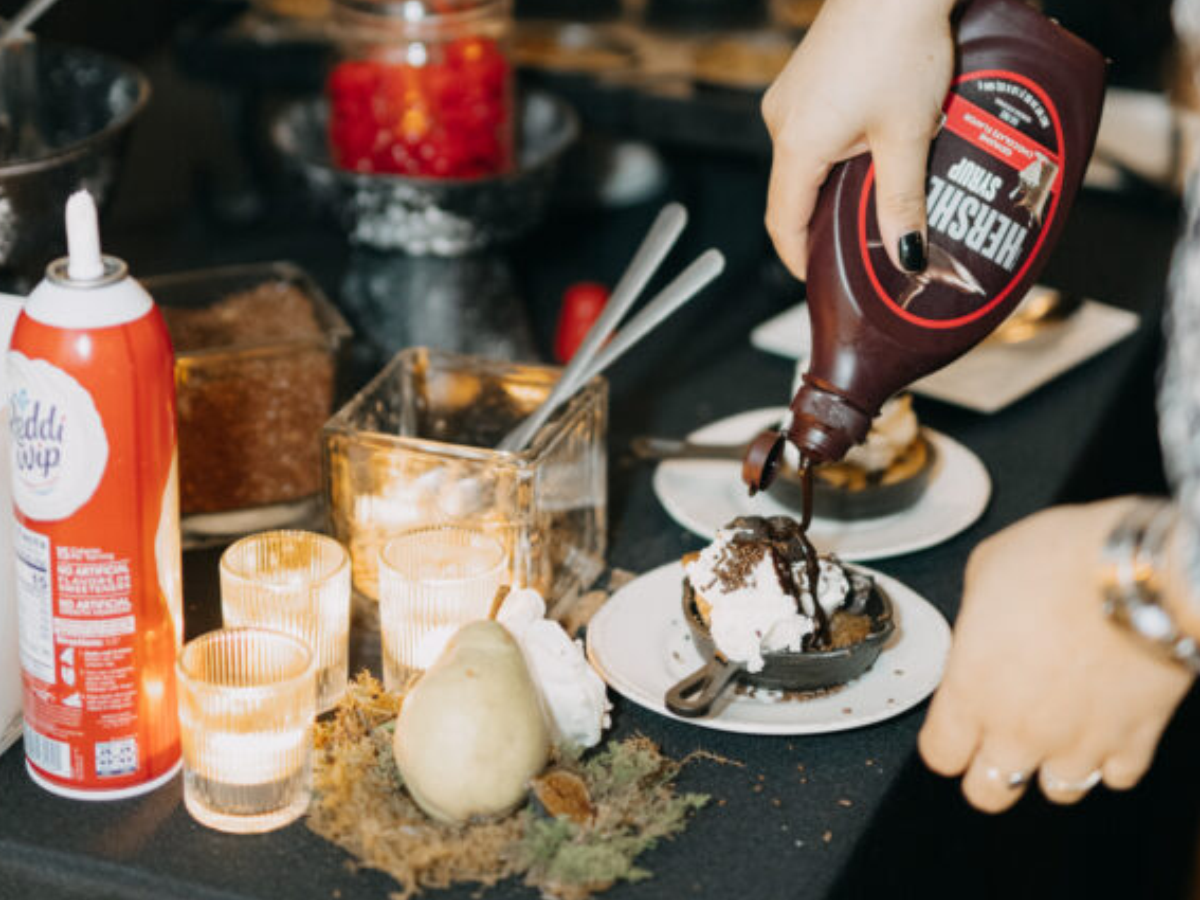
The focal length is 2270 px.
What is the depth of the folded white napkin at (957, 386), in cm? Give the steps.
Endpoints: (750, 338), (1138, 328)
True size: about 26.3 cm
Size in the image = sqrt((1138 - 750)^2 + (338 - 328)^2) = 388 px
Distance from the camera = focal length * true size / size in the image = 2270 * 26.3 / 388 = 153.9 cm
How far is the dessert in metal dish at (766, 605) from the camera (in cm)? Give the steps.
Endpoints: (684, 616), (894, 616)
True size: about 10.3 cm
Size in the image = 894 - 684 = 210 px
Distance from the camera = focal length * true size / size in the image = 2270 * 10.3 / 210 = 111.3 cm
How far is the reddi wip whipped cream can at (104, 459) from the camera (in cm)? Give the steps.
Endpoints: (81, 191), (108, 803)
True size: about 27.4 cm
Size in the image = sqrt((108 - 81)^2 + (803 - 191)^2) = 613 px
Distance from the camera = focal length * true size / size in the image = 2270 * 27.4 / 613 = 101.5 cm
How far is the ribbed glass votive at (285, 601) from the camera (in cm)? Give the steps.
Endpoints: (319, 533), (320, 714)
True size: about 8.8 cm
Size in the image = sqrt((320 - 319)^2 + (714 - 533)^2) = 181 px
Distance from the camera = focal length * true size / size in the image = 2270 * 8.8 / 181 = 110.4 cm
